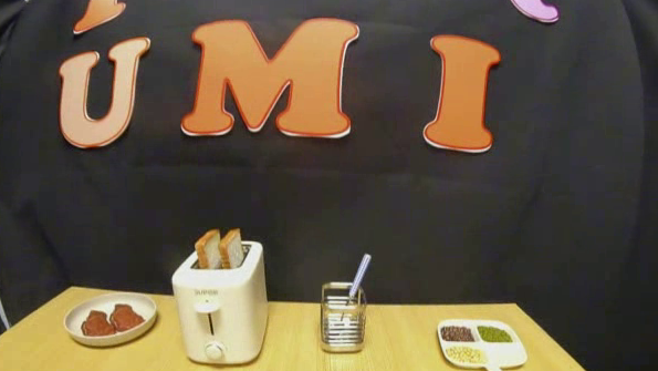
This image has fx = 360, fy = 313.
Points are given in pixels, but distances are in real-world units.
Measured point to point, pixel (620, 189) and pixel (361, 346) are 76 cm apart.
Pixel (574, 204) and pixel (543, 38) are 47 cm apart.
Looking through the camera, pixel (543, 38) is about 70 cm away.
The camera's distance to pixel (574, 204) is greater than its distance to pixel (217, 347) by 25 cm.
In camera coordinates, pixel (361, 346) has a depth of 53 cm.
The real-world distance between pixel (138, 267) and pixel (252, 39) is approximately 67 cm.
